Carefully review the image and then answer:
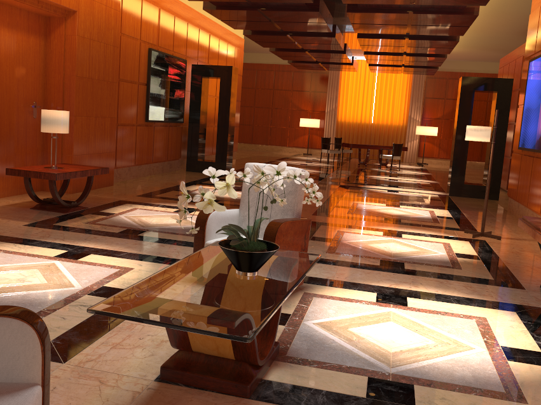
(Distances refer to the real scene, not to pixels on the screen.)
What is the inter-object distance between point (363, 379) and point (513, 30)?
14.8 meters

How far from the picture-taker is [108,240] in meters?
5.68

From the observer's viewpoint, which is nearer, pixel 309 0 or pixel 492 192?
pixel 309 0

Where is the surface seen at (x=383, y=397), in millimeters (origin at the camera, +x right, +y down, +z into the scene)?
(556, 967, 2840)

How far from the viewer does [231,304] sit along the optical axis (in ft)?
8.35

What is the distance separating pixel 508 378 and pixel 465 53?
1898cm

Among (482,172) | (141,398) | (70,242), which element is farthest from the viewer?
(482,172)

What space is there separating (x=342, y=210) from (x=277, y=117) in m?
15.9

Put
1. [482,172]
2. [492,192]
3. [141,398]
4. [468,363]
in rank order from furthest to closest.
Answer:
[482,172], [492,192], [468,363], [141,398]

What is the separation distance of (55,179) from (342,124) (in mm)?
18305

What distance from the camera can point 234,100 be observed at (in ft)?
43.0

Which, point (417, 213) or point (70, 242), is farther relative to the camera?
point (417, 213)

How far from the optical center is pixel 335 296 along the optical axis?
4423 mm

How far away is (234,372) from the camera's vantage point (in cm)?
281

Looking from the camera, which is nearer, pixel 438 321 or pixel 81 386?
pixel 81 386

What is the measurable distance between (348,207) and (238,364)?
6.67 metres

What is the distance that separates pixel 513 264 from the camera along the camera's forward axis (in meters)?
6.04

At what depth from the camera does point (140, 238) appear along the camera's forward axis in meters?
5.91

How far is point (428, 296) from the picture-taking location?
182 inches

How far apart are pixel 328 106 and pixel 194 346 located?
2147 cm

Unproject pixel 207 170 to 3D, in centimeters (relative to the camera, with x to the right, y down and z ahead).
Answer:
(-35, -18, 312)

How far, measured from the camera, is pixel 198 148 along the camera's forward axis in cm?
1312

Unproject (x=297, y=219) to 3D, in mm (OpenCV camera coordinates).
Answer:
(203, 133, 4325)
